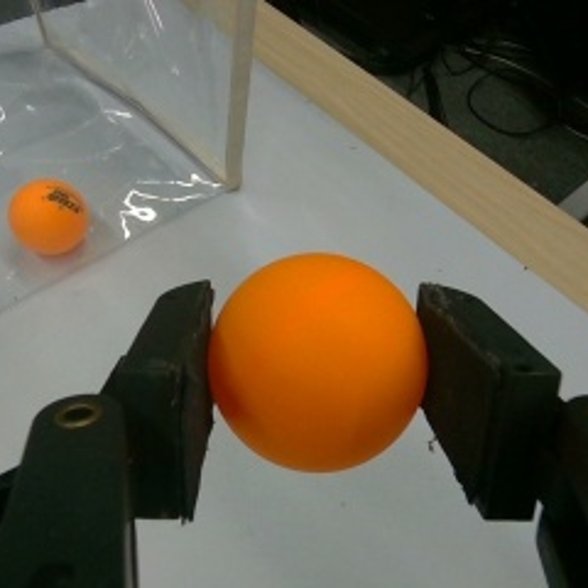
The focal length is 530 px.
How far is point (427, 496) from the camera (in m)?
0.248
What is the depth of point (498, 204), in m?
0.397
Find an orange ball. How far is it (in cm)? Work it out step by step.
Location: (50, 219)
Edges: (49, 180), (49, 253)
Size in the image = 253 - 180 = 73 px
Real size ≈ 3.8 cm
Depth = focal length · real size / size in the image = 530 · 3.8 / 73 = 27.6 cm
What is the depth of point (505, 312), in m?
0.315
